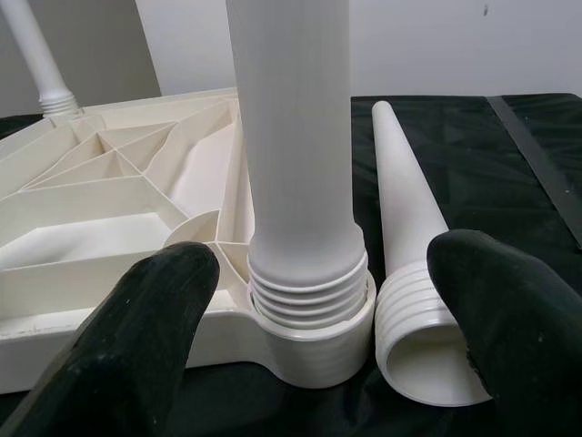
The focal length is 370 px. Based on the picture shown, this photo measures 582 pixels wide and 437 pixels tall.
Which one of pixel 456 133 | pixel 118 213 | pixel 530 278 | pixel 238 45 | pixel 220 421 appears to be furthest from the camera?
pixel 456 133

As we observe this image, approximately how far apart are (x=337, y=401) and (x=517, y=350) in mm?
87

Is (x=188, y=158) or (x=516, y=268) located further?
(x=188, y=158)

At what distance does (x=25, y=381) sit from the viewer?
14.7 cm

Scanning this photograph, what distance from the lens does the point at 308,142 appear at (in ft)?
0.334

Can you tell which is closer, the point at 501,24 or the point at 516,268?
the point at 516,268

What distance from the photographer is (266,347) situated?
0.141m

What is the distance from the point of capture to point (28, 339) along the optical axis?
13.3 cm

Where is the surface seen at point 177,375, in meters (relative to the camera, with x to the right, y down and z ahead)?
(-0.023, 0.032, 0.074)

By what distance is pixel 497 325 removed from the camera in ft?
0.230

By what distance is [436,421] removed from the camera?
12.3 cm

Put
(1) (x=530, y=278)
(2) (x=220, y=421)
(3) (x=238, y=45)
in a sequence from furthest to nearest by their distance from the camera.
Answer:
1. (2) (x=220, y=421)
2. (3) (x=238, y=45)
3. (1) (x=530, y=278)

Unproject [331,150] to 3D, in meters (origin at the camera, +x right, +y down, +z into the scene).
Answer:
(0.011, -0.018, 0.106)

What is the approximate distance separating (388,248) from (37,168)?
32.7 centimetres

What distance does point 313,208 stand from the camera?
4.41 inches

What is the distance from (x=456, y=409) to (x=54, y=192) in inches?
11.31

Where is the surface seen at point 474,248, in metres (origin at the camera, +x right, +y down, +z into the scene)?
(0.040, 0.007, 0.082)

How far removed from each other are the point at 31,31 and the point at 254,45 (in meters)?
0.483

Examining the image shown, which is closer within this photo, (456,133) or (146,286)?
(146,286)

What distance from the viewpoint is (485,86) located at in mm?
512

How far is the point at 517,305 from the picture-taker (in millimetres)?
65

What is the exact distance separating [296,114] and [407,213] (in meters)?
0.099
